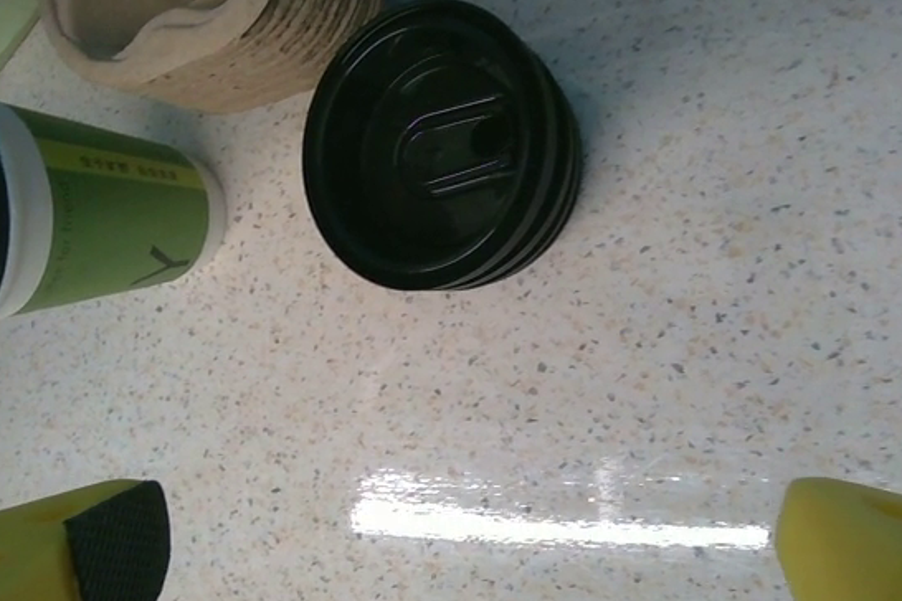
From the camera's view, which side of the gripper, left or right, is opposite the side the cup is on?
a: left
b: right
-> b
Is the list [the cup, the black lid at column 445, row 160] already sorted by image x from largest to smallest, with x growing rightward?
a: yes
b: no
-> b
